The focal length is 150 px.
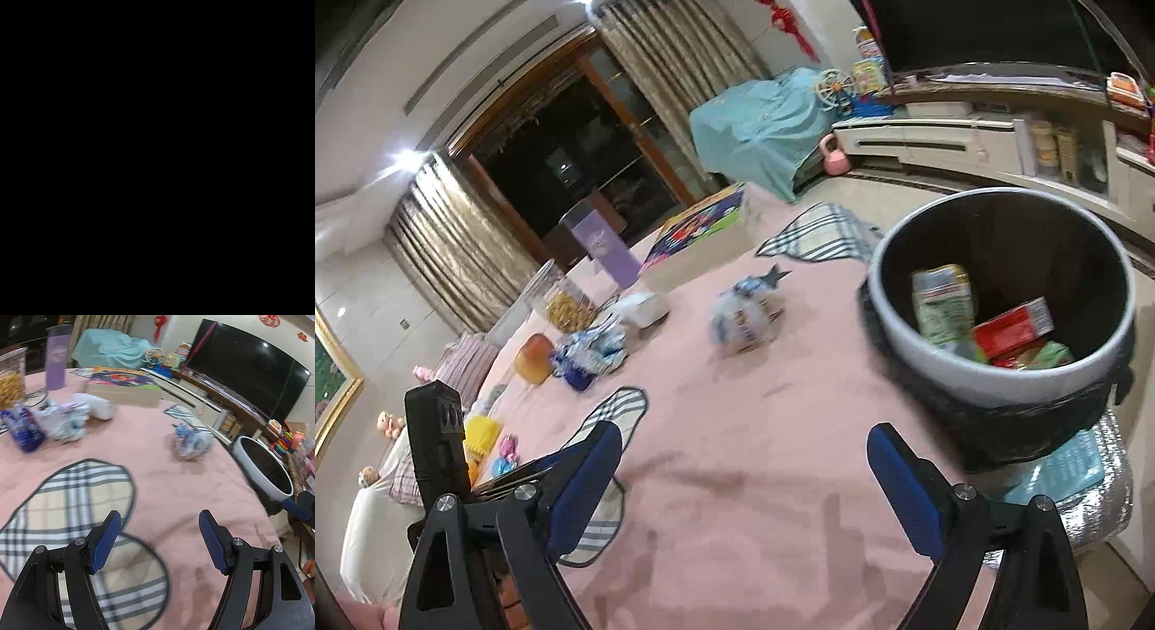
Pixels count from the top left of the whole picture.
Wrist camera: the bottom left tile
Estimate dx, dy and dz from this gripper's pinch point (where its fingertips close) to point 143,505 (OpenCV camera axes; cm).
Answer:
(-1.6, 0.1, 3.5)

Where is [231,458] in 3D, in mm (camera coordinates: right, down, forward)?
(155, -30, 287)

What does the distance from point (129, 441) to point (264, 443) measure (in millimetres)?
1273

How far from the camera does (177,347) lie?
4.696 feet

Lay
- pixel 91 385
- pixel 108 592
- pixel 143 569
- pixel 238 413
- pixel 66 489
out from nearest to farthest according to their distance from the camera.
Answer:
pixel 108 592 → pixel 143 569 → pixel 66 489 → pixel 91 385 → pixel 238 413

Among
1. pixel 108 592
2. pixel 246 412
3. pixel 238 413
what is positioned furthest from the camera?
pixel 238 413

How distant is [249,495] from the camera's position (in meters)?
0.232

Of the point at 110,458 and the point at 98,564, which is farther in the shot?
the point at 110,458

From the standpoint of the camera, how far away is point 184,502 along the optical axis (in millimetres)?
184

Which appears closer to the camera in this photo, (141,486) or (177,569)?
(177,569)

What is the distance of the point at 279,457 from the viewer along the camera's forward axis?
0.944 meters

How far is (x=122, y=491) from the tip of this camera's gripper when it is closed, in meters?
0.058

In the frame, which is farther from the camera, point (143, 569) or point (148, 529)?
point (148, 529)

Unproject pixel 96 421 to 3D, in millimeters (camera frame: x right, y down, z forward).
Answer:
(-110, -92, 242)

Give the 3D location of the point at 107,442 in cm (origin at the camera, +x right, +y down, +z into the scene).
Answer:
(-7.5, -4.5, 21.6)

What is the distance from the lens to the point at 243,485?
0.808 feet

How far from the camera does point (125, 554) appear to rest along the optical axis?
0.404 ft

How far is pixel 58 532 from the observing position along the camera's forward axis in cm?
11.4

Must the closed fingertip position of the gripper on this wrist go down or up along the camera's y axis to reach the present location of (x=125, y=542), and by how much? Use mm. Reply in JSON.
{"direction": "down", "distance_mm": 31}

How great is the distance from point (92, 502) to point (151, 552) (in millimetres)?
80

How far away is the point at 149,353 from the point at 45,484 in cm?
196.7

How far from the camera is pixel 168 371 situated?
1.432 m

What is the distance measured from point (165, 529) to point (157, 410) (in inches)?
10.99

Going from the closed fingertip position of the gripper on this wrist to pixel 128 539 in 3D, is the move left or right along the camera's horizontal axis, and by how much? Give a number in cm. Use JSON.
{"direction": "left", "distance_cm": 2.9}

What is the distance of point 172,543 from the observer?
5.68 inches

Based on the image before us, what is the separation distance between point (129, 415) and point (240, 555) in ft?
0.967

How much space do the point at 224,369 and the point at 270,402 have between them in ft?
1.836
